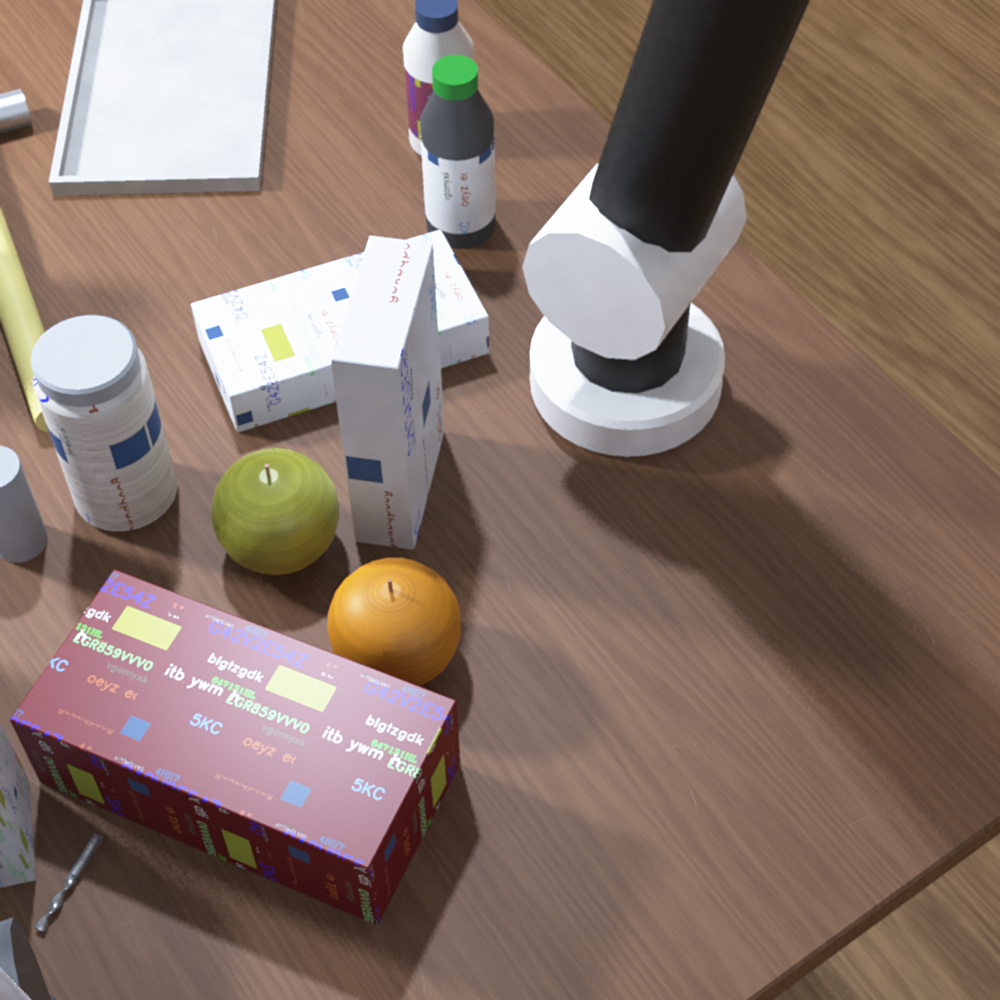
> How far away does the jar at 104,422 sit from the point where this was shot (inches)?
39 inches
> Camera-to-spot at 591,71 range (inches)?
101 inches
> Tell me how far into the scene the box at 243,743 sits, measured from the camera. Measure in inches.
36 inches
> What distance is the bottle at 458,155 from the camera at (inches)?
45 inches
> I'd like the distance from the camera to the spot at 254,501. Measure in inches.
40 inches
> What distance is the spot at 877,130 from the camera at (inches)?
98 inches
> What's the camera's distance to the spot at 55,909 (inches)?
36 inches
